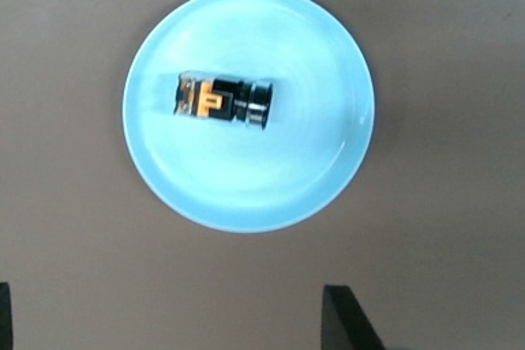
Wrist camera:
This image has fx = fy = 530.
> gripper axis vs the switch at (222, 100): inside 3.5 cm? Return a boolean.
false
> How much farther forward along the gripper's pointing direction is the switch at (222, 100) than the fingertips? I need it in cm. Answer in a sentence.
Depth-wise, along the approach, the switch at (222, 100) lies in front of the fingers by 21.0 cm.
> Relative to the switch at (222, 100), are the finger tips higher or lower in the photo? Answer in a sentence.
The finger tips are lower in the photo.
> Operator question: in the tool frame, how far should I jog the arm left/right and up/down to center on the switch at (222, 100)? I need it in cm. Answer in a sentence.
To center the switch at (222, 100) on the tool axis, the gripper moves 2.6 cm to the right and 5.4 cm up.
